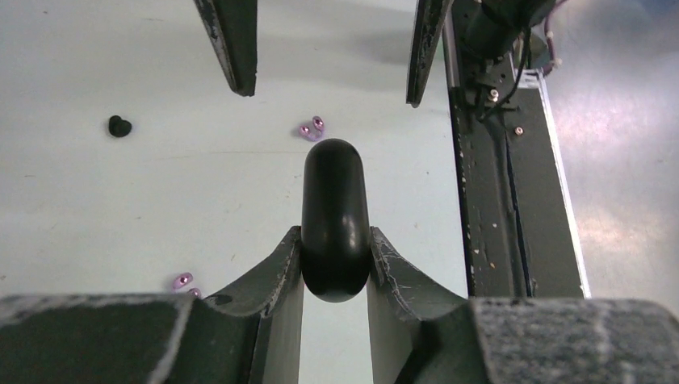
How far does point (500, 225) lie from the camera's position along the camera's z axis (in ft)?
1.250

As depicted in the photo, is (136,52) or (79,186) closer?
(79,186)

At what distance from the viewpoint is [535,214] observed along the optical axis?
15.25 inches

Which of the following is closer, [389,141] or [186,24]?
[389,141]

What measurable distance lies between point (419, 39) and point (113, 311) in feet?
0.357

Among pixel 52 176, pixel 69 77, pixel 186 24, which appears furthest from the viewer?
pixel 186 24

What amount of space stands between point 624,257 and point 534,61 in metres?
0.272

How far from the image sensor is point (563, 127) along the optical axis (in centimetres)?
43.6

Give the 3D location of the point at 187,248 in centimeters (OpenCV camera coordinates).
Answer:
(-15.3, 5.8, 35.1)

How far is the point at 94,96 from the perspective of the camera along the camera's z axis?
1.330 ft

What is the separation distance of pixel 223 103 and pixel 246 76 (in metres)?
0.307

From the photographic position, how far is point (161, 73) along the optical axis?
424 millimetres

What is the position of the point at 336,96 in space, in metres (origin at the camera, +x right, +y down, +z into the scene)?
(-0.004, -0.118, 0.431)

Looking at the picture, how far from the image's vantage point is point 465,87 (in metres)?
0.438

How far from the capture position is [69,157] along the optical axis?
37.6 cm

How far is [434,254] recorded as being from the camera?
14.47 inches

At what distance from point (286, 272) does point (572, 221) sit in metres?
0.406

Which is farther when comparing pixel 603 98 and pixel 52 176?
pixel 603 98

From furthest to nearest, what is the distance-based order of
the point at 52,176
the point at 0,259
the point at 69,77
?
the point at 69,77
the point at 52,176
the point at 0,259

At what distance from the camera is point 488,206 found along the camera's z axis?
38.8 centimetres

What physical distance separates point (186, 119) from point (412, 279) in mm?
385

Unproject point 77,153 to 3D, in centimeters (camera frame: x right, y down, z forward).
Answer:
(-28.7, -4.2, 37.9)

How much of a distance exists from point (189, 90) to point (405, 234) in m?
0.306
